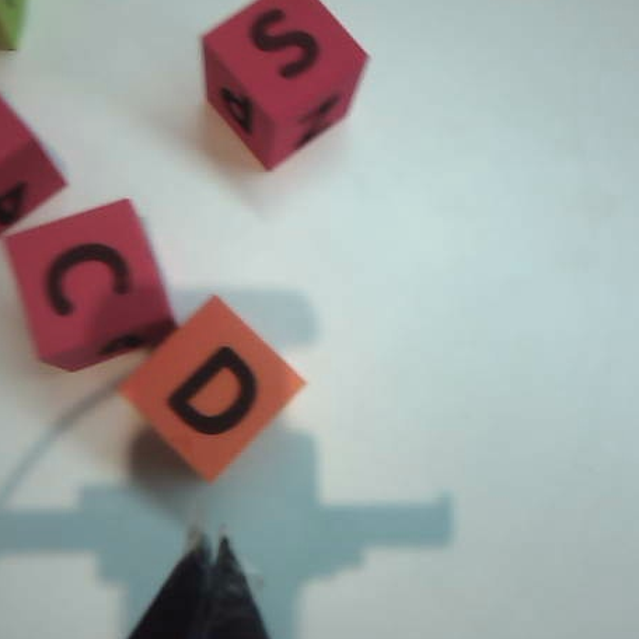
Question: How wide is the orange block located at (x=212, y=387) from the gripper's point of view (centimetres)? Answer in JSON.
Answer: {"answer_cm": 5}

